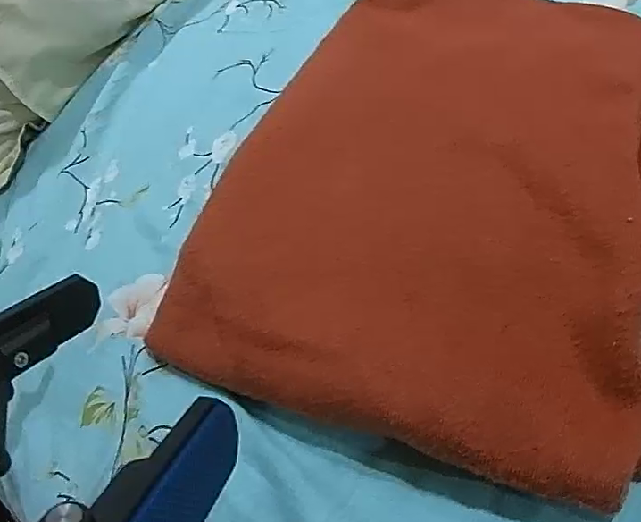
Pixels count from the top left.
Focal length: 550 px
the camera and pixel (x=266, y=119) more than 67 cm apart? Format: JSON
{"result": false}

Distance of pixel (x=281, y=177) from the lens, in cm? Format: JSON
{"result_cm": 28.5}

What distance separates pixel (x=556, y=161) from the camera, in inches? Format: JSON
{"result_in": 8.8}

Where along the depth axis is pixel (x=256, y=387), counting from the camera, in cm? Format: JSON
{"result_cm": 23.3}

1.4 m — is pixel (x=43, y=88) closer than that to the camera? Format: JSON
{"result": true}

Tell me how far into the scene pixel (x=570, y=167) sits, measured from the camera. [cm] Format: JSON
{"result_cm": 21.9}

